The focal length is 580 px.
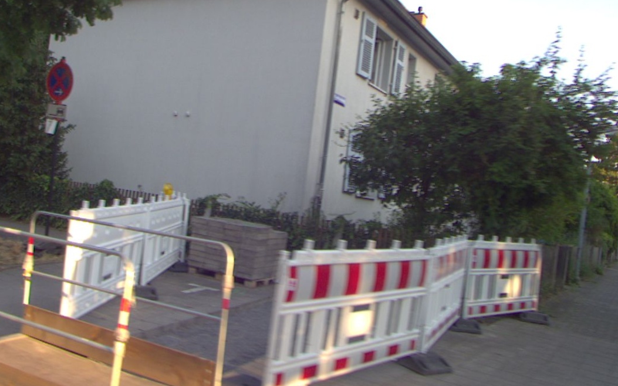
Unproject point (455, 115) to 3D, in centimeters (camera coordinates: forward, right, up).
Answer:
(862, 212, 109)

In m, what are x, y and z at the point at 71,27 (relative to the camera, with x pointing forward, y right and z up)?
(8.26, -3.47, 2.34)

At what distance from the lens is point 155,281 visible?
7620 millimetres

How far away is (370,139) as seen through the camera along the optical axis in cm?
1020

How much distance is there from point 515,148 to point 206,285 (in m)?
4.79

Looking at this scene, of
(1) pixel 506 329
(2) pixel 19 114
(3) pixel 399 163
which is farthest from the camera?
(2) pixel 19 114

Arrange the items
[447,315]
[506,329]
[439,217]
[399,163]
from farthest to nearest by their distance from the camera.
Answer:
1. [439,217]
2. [399,163]
3. [506,329]
4. [447,315]

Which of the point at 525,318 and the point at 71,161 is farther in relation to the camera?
the point at 71,161

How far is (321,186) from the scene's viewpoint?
39.3ft

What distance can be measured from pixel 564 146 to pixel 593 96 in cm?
80

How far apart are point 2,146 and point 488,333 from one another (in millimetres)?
11141

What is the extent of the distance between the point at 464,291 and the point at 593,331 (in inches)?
105

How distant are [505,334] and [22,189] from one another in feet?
35.6

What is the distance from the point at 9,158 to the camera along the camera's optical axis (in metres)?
13.5

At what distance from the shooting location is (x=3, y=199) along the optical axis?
1323cm

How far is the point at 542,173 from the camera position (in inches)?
335

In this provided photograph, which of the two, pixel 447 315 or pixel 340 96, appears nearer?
pixel 447 315

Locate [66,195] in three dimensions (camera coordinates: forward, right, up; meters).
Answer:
(12.51, -5.38, -0.06)

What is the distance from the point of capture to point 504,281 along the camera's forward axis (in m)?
8.62

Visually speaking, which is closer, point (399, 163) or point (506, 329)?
point (506, 329)

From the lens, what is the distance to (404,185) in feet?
30.7

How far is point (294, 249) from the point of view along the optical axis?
10.1 m

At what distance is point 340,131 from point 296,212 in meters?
2.11
